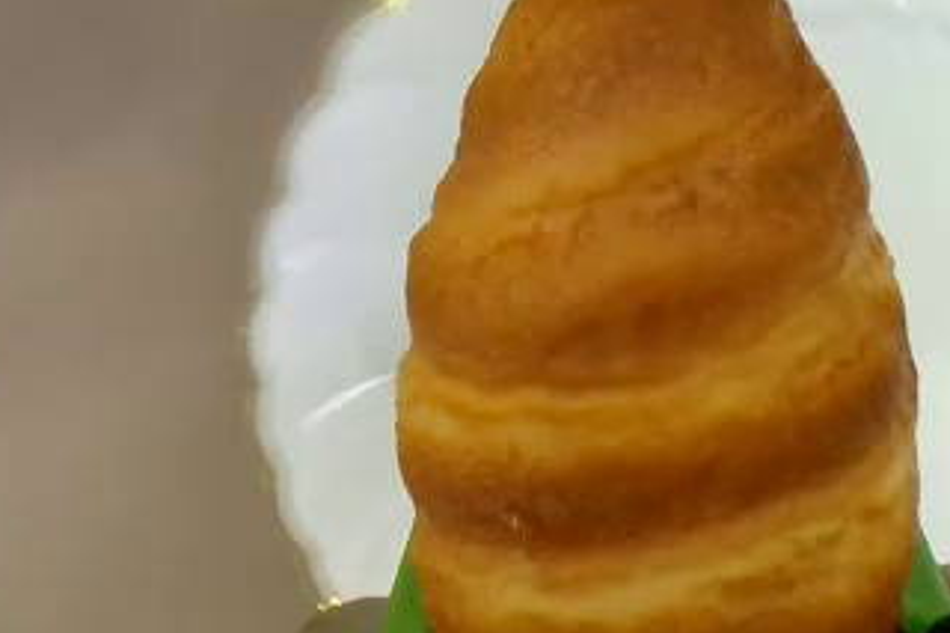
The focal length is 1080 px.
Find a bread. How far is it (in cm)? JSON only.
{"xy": [660, 378], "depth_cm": 9.9}
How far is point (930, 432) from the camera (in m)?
0.21
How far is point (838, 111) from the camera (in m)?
0.11
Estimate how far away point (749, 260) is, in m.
0.10
